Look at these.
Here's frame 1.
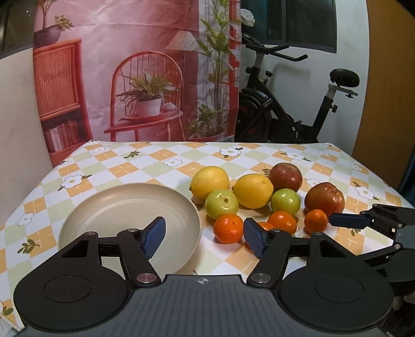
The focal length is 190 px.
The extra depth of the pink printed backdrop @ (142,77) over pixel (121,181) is 436 mm.
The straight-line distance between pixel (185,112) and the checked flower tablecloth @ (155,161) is 704 mm.
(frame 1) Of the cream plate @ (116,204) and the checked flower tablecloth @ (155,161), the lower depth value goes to the cream plate.
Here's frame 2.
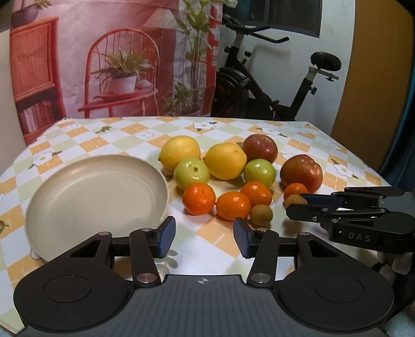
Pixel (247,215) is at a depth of 225 mm.
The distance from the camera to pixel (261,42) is 1260 mm.
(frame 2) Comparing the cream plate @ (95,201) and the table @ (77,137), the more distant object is the table.
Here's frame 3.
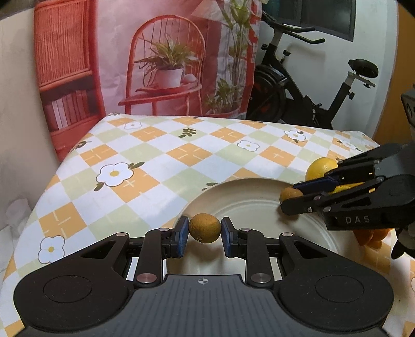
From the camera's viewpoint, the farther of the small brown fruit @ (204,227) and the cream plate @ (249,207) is the cream plate.
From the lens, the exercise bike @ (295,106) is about 1185 mm away.
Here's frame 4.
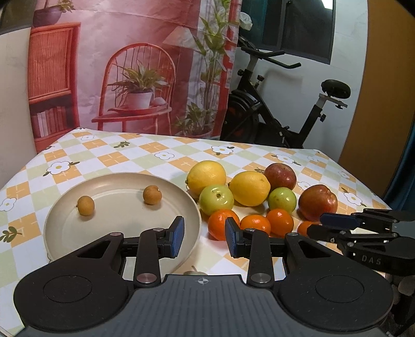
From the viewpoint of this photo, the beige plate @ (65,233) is 187 mm away.
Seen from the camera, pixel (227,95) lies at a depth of 1319 mm.
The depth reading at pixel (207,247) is 224 mm.
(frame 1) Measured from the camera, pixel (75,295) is 43 mm away.
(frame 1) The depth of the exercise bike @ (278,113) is 1253 mm.
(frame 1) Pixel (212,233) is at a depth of 261 mm.
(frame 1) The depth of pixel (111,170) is 405 mm.
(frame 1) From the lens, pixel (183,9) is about 744 mm away.
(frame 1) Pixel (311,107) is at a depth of 1268 mm.
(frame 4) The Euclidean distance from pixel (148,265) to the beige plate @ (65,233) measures 194 mm.
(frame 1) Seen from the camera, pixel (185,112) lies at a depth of 1073 mm.
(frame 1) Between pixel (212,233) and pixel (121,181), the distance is 218 mm.
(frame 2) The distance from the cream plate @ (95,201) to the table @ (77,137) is 261 mm.
